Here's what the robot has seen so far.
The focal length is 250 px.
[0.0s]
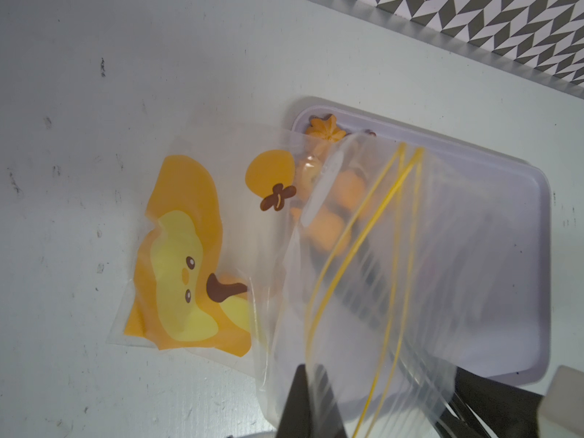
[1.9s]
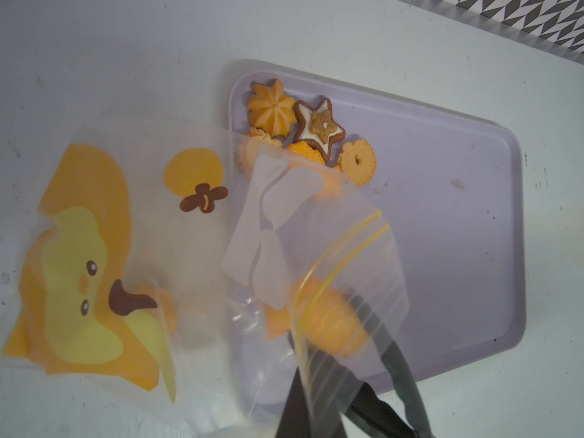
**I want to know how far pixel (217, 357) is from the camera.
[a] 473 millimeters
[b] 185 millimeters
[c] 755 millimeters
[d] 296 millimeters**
[b]

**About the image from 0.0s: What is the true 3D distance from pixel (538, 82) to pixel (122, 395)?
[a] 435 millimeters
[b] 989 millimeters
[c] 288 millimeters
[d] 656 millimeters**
[d]

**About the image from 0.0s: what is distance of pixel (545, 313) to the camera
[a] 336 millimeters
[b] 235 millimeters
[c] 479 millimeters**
[a]

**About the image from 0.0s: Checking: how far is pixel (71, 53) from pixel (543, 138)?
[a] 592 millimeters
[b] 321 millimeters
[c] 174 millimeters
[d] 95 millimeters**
[a]

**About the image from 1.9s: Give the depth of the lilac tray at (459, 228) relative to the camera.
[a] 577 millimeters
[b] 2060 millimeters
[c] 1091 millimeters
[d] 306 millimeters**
[d]

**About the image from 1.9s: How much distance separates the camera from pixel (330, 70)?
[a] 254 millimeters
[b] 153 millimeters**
[a]

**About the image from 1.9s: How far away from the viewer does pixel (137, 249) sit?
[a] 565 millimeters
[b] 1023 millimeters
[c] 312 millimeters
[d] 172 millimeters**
[d]

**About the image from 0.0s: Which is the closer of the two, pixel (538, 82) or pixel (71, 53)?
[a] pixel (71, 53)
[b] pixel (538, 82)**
[a]

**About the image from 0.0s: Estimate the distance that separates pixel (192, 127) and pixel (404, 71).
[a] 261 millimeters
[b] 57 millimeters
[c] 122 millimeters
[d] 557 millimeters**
[a]

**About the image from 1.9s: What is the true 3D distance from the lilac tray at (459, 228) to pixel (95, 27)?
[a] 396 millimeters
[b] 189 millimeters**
[a]

